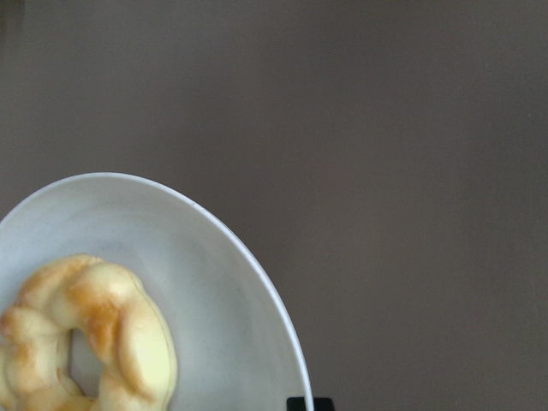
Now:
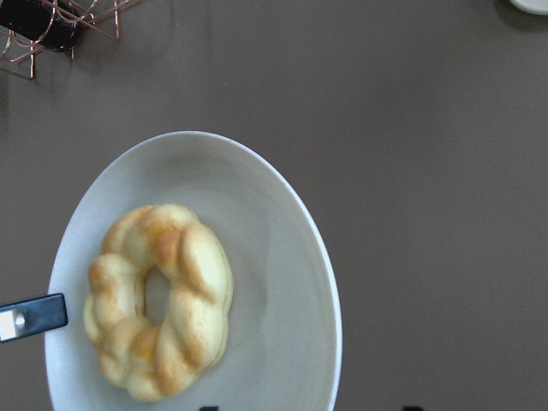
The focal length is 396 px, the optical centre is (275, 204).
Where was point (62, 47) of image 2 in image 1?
out of view
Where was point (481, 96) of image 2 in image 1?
out of view
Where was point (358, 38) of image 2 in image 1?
out of view
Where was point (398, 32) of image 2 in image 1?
out of view
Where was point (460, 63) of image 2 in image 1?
out of view
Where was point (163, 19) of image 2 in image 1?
out of view
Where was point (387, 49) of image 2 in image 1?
out of view
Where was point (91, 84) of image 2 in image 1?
out of view
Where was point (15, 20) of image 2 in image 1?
out of view
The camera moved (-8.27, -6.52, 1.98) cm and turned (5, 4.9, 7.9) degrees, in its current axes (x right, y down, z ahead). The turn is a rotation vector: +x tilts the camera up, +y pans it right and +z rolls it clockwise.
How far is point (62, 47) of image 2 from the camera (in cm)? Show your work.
Match in image 1: out of view, so can't triangulate
Estimated depth: about 53.8 cm
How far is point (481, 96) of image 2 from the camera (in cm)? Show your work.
Match in image 1: out of view, so can't triangulate
Estimated depth: about 31.8 cm
